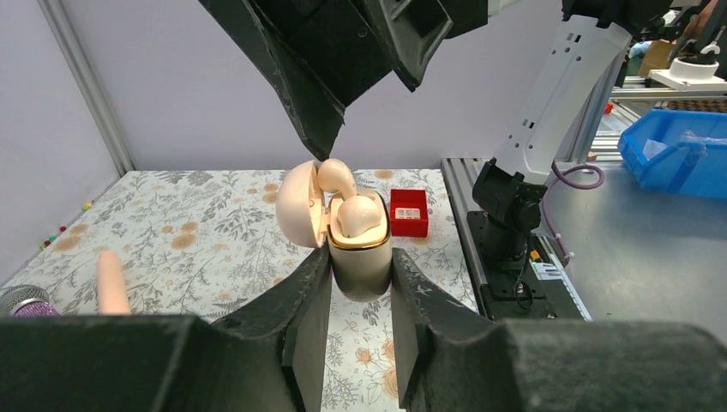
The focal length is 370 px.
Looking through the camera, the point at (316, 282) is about 10.4 centimeters away.
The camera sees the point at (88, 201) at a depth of 75.4 centimeters.
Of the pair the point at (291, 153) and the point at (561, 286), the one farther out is the point at (291, 153).
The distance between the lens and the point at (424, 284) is 10.2 centimeters.
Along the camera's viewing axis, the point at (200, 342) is 3.9 centimeters out.
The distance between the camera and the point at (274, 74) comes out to 16.9 centimeters.
